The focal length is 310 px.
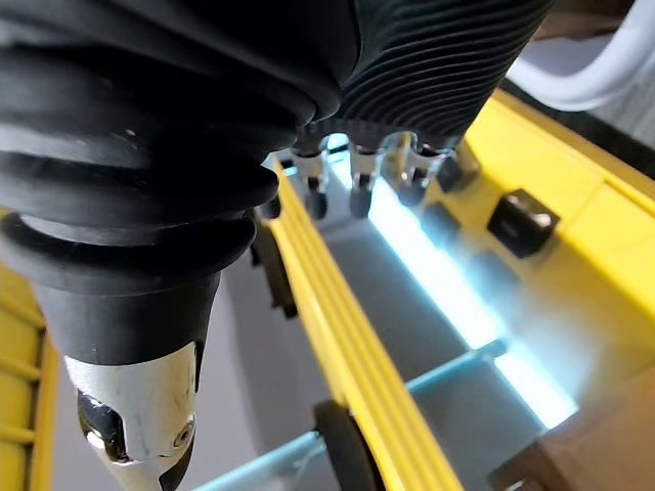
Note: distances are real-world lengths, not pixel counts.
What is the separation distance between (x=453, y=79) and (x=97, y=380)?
10.8 centimetres

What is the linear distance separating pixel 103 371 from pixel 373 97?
0.09 metres

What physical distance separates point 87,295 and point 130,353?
0.02m

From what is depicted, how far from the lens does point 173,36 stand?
40mm

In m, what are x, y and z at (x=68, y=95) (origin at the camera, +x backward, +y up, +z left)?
(-0.039, 0.020, 0.031)

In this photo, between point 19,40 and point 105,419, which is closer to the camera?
point 19,40

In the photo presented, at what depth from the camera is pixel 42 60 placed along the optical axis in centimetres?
3.5

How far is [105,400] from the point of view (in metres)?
0.07

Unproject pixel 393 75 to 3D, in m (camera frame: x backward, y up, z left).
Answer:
(-0.076, 0.044, -0.018)

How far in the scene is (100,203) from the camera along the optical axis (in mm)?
46

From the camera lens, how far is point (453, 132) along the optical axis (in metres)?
0.10

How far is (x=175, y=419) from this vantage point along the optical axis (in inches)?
3.16

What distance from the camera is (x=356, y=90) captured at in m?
0.08

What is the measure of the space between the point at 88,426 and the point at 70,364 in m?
0.02

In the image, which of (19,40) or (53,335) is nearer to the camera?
(19,40)

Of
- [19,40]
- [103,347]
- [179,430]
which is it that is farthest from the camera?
[179,430]

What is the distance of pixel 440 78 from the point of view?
77 millimetres

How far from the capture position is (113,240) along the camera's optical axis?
53mm

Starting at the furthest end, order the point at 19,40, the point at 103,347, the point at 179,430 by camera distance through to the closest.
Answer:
the point at 179,430, the point at 103,347, the point at 19,40

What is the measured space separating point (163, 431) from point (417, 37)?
110 mm

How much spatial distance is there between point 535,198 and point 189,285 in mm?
699

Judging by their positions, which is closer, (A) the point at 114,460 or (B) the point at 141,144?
(B) the point at 141,144

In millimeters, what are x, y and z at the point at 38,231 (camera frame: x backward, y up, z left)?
(-51, 4, 46)
